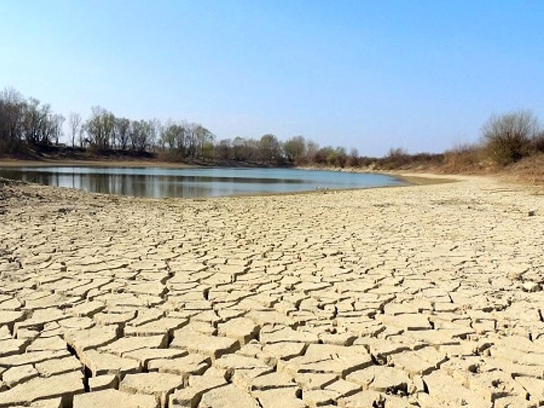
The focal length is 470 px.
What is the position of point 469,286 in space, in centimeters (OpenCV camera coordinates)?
(177, 74, 419)

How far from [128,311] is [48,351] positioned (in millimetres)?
740

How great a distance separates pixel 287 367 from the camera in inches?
99.1

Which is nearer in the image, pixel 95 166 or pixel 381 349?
pixel 381 349

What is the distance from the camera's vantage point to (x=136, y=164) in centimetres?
6307

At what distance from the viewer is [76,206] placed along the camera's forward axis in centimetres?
1039

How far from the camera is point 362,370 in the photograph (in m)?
2.50

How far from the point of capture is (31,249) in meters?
5.45

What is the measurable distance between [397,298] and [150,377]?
7.16 feet

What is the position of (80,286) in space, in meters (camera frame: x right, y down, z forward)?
(-1.63, 0.70, 3.96)

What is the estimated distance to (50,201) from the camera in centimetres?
1096

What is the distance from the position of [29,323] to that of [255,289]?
1721 mm

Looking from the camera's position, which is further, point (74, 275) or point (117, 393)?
point (74, 275)

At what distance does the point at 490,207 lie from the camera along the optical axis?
11480 millimetres

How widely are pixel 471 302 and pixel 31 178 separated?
2589 centimetres

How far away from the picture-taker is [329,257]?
17.7 feet

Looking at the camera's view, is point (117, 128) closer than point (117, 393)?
No

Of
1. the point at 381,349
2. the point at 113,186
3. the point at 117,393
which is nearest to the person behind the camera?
the point at 117,393

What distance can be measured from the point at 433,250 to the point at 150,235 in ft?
12.7

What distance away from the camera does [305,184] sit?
2970cm

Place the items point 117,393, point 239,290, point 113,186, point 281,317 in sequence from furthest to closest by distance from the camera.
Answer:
point 113,186 > point 239,290 > point 281,317 > point 117,393

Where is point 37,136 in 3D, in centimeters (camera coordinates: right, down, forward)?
(-3276, -938, 6534)

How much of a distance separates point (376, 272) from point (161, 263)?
2.21 meters
